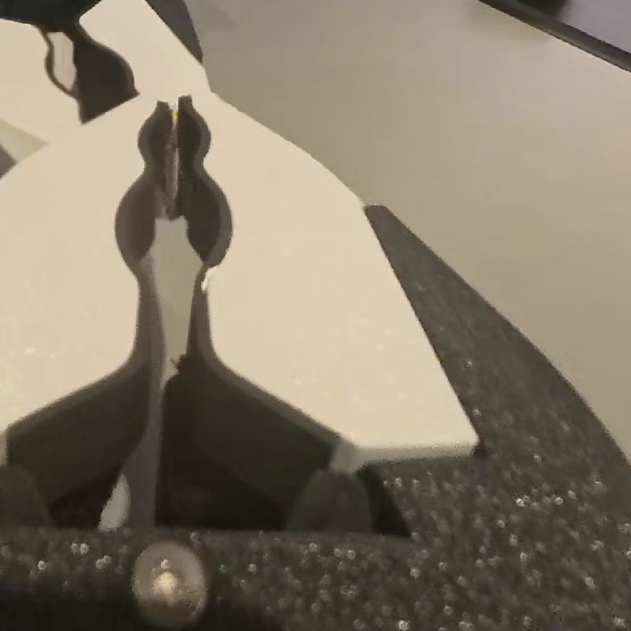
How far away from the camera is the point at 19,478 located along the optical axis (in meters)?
0.061

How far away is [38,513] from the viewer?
2.34 inches

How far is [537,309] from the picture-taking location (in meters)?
0.306

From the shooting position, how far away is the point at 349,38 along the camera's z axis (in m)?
0.443

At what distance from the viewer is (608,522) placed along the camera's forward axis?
2.83 inches

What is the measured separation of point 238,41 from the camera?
430mm

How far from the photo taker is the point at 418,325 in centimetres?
8.4
